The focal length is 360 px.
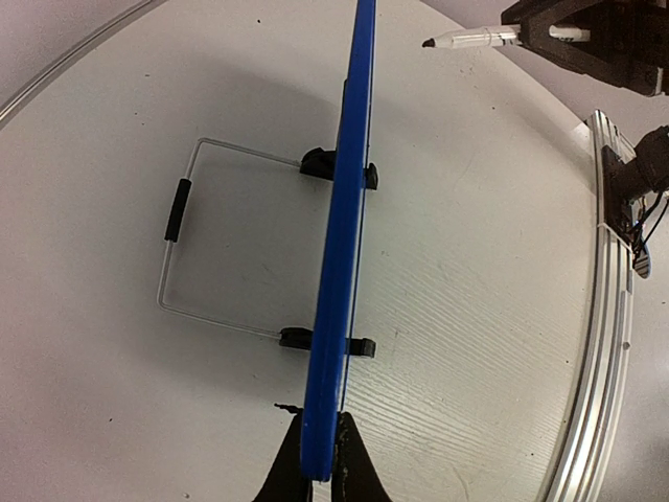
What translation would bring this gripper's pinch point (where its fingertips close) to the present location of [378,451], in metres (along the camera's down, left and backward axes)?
(0.115, -0.043, -0.160)

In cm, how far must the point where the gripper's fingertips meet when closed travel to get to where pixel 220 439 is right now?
18.2

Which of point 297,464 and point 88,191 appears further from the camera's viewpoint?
point 88,191

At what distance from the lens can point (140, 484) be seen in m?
0.199

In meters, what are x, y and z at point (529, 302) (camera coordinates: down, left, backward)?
(0.064, -0.224, -0.345)

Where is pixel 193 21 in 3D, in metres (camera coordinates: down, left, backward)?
(-0.291, 0.172, -0.381)

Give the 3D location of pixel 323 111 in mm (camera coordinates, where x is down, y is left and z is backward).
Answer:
(-144, 2, -367)

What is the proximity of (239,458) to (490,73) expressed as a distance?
2.034ft

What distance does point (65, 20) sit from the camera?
0.306 m

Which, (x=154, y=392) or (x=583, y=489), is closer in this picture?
(x=154, y=392)

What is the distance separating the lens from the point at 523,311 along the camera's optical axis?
0.339 m

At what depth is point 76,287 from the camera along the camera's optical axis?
9.42 inches

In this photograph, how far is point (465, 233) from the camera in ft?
1.162

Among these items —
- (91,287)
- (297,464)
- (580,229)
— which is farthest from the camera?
(580,229)

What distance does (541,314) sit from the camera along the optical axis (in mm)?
344

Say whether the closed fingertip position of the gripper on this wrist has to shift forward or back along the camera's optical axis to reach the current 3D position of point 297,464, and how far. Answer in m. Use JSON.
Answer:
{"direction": "back", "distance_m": 0.028}

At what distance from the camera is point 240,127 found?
1.093 ft

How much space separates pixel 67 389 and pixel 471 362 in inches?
13.73

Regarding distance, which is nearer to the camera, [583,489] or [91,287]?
[91,287]

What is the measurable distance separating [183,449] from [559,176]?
1.870 feet

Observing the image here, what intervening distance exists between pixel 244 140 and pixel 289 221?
9.5 centimetres

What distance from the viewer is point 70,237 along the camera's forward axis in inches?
9.88

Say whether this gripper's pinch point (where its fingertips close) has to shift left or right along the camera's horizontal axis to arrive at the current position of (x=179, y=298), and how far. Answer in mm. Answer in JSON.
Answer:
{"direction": "left", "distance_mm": 115}

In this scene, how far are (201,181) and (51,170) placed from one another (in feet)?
0.511

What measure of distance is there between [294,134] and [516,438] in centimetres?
38.1

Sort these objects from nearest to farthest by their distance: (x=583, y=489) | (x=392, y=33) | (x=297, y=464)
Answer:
(x=297, y=464), (x=583, y=489), (x=392, y=33)

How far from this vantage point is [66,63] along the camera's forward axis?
0.317 m
